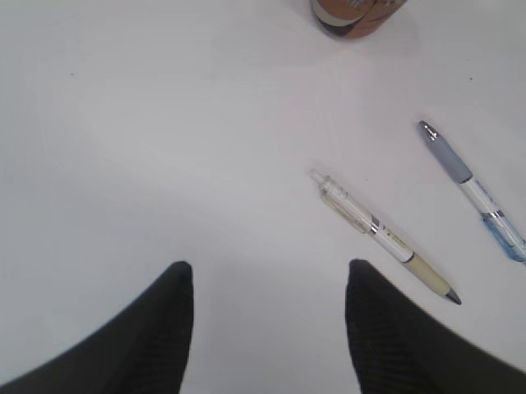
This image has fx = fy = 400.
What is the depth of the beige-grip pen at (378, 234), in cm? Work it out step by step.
Actual size ≈ 14.7 cm
Edge pixels: (310, 174), (456, 303)
Size in the image = √((456 - 310)² + (303 - 174)²) = 195 px
Depth = focal length · actual size / size in the image = 400 · 14.7 / 195 = 30.2 cm
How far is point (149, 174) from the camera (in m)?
0.275
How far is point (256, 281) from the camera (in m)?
0.286
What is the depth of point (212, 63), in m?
0.285
